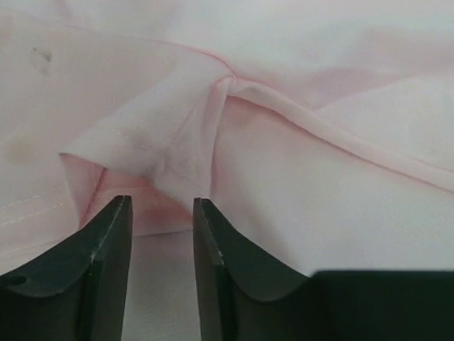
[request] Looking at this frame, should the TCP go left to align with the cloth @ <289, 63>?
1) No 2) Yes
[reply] 1
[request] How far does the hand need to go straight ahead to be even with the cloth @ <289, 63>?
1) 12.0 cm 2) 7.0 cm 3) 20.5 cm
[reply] 2
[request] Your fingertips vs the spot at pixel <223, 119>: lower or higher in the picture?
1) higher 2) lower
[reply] 2
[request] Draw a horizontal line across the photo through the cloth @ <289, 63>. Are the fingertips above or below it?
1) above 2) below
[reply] 2
